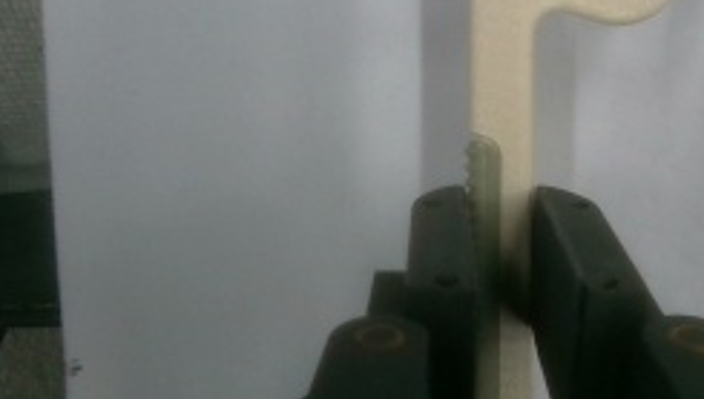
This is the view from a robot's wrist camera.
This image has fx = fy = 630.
I need to know: is the spot at [176, 47] over 5 cm from the camera?
yes
The spot at [99, 320] closer than the spot at [521, 121]?
no
Kindly provide the distance between the spot at [265, 27] and the spot at [544, 282]. Tell me briefly.
About 7.6 cm.
which is nearer, the spot at [438, 87] or the spot at [544, 282]
Answer in a sentence.
The closer one is the spot at [544, 282].
distance from camera to the spot at [113, 12]? Tell me briefly.
Approximately 13.0 cm.
Quick sanity check: the spot at [265, 27] more than 5 cm out from the camera?
yes
Next, the distance between the spot at [521, 121] and the spot at [176, 47]. Tell me briefly.
7.3 cm
